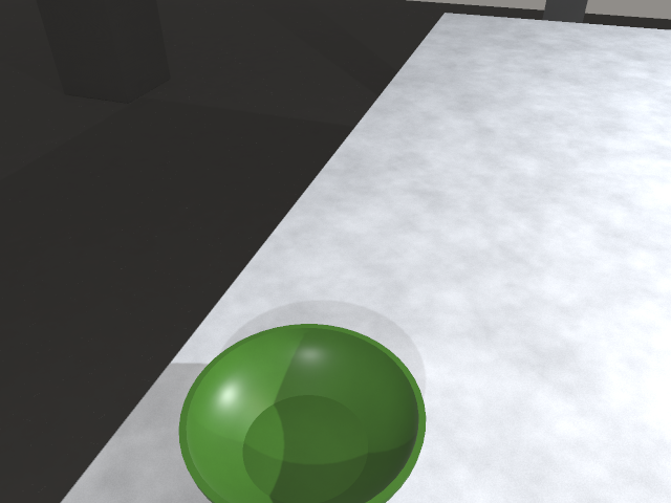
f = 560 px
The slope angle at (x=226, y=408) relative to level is 44 deg.
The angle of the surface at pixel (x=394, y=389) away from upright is 32 deg.
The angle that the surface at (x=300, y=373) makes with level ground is 40 deg.
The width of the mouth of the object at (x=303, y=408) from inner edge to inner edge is 5 inches.
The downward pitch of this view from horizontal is 36 deg.
